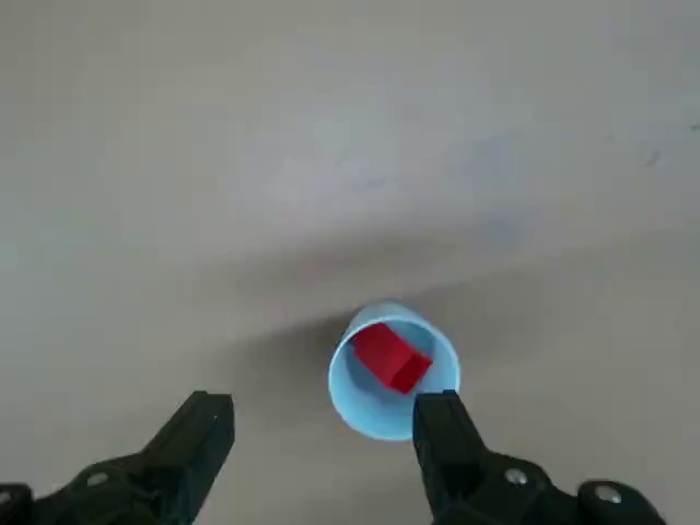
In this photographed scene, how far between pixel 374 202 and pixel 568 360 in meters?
0.20

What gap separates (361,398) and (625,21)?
1.053 ft

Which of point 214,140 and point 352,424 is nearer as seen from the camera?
point 352,424

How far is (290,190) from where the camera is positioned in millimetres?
310

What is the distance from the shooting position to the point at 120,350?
0.33 meters

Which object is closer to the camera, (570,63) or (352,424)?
(352,424)

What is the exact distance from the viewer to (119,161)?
30.5cm

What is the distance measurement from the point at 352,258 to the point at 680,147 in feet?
0.84

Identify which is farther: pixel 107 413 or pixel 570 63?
pixel 107 413

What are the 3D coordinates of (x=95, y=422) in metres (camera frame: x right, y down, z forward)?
(-0.205, 0.124, 0.334)

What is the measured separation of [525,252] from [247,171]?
216 millimetres

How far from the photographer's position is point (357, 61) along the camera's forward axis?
11.73 inches

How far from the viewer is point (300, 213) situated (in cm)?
31.3

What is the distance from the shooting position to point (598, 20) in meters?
0.30

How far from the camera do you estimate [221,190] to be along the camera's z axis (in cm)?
30.9

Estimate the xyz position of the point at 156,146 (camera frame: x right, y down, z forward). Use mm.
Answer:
(-142, -88, 304)

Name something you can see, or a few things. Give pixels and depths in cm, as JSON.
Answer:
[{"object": "red block", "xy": [391, 357], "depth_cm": 27.4}]

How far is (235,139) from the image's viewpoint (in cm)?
30.4
